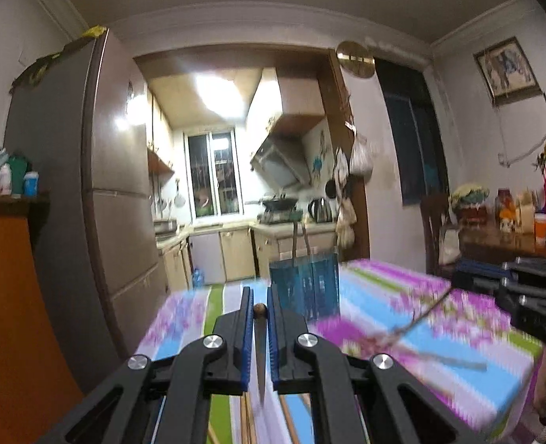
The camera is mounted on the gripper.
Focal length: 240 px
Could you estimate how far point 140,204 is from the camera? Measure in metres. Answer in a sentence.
As far as I can tell, point 140,204 is 1.01 m from the camera.
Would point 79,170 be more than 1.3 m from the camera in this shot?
no
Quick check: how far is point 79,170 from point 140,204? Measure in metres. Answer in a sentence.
Point 79,170 and point 140,204 are 0.42 m apart.
